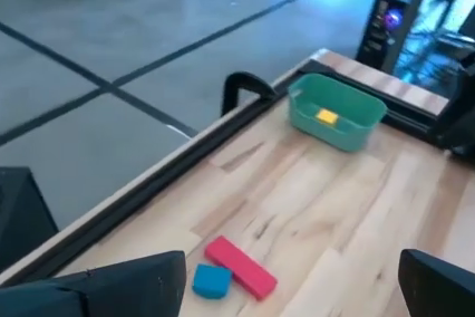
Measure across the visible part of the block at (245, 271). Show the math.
Actual size: about 9.2 cm
Edges: (211, 243), (270, 291)
Size in pixels = sqrt((270 - 211)^2 + (291 - 243)^2) = 76 px
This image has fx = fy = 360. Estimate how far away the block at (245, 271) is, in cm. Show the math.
Distance from the camera = focal length * actual size / size in pixels = 360 * 9.2 / 76 = 43.6 cm
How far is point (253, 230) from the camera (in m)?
0.476
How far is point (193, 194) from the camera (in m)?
0.504
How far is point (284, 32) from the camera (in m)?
2.985
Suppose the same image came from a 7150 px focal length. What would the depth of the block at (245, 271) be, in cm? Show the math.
Distance from the camera = focal length * actual size / size in pixels = 7150 * 9.2 / 76 = 865.5 cm
